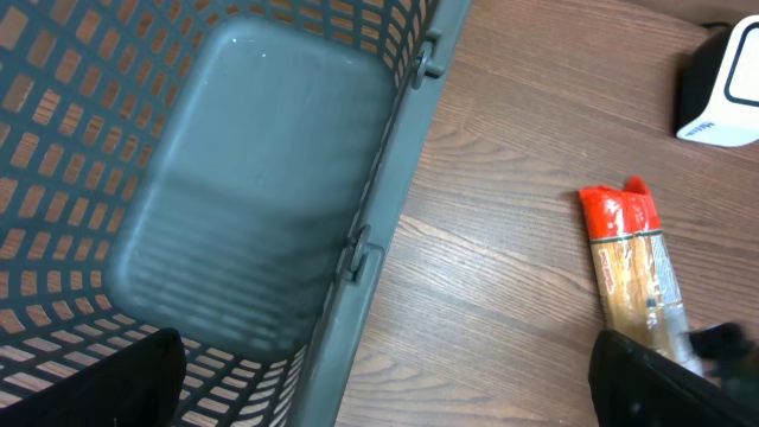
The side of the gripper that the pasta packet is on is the right.
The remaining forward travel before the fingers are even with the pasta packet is 27.7cm.
